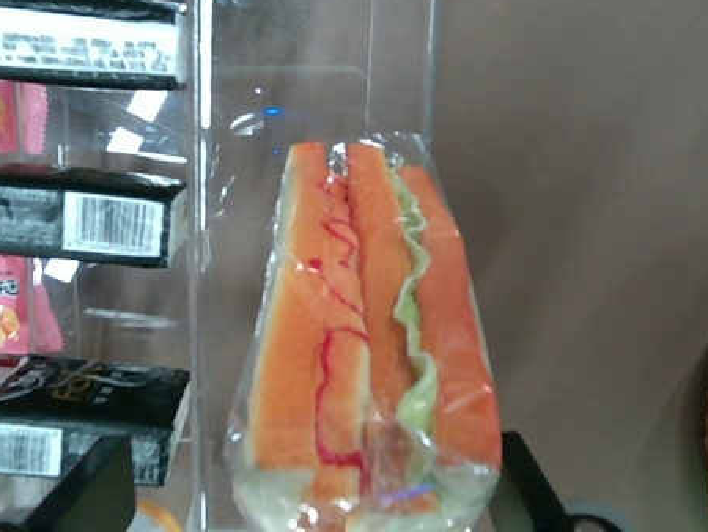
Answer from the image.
At what distance from the camera does the point at (x=233, y=252) appear? Use mm. Number only. 352
Is the point at (x=420, y=432) less than 300 mm from the camera? Yes.
Estimate the real-world distance between the point at (x=290, y=528) and the point at (x=233, y=252). Use mm. Number only. 256
I'm trying to tell which is farther from the camera, the point at (x=153, y=410) or the point at (x=307, y=194). point at (x=153, y=410)
whats closer to the camera the point at (x=290, y=528) or the point at (x=68, y=257) point at (x=290, y=528)
Estimate the camera's range to the point at (x=107, y=62). Use mm. Number only. 187
